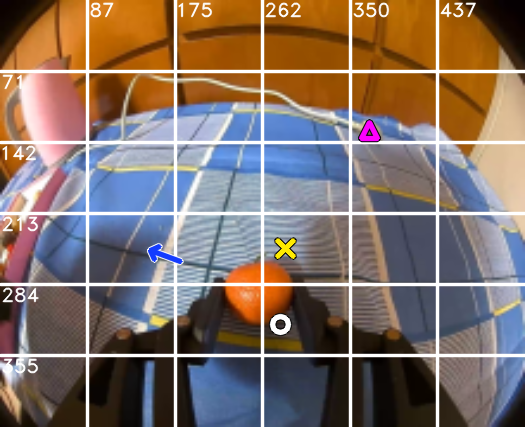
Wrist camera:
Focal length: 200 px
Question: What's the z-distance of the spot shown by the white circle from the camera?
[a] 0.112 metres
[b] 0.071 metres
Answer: [a]

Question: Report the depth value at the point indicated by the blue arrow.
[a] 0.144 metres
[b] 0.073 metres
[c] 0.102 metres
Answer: [a]

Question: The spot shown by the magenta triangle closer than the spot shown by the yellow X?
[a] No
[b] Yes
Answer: [a]

